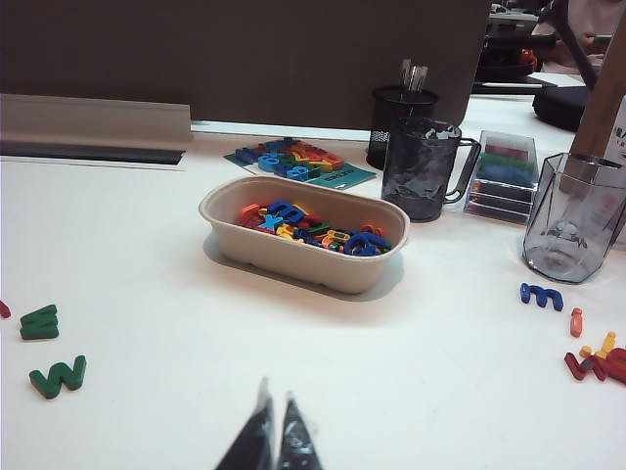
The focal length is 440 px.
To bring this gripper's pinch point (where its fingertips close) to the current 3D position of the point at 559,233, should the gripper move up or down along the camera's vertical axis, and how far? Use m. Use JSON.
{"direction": "up", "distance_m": 0.037}

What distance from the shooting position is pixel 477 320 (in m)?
0.366

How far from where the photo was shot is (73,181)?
0.530 meters

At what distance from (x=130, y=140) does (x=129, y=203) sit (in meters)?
0.200

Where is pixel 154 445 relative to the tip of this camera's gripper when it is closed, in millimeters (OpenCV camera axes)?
(-84, 83, 158)

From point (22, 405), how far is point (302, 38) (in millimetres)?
548

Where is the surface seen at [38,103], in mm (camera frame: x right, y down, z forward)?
(-395, -183, 629)

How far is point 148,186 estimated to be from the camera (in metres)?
0.533

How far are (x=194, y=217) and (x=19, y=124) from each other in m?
0.367

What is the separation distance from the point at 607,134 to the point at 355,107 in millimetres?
336

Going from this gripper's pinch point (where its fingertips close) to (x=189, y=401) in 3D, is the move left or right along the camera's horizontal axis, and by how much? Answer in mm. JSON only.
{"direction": "left", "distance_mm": 72}

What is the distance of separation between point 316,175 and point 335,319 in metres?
0.276

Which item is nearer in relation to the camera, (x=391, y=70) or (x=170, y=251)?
(x=170, y=251)

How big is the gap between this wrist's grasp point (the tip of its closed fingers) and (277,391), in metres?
0.207

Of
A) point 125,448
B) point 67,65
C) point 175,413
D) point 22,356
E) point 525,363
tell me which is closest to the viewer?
point 125,448

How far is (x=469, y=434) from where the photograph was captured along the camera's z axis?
0.273 m

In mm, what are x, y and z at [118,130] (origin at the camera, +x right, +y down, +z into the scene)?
(-291, -149, 650)

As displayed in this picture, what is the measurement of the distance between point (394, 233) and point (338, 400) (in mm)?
173

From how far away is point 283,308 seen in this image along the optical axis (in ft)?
1.184

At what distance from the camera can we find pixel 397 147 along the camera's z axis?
0.476 metres

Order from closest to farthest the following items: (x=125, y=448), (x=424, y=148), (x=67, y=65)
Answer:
(x=125, y=448) < (x=424, y=148) < (x=67, y=65)

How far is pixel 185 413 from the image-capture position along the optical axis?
0.892 feet

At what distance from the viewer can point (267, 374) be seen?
0.990 feet

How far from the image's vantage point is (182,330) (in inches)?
13.07

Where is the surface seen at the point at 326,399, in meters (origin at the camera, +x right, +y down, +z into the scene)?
(0.005, 0.107, 0.288)

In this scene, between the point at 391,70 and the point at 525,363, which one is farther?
the point at 391,70

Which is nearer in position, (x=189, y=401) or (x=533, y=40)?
(x=189, y=401)
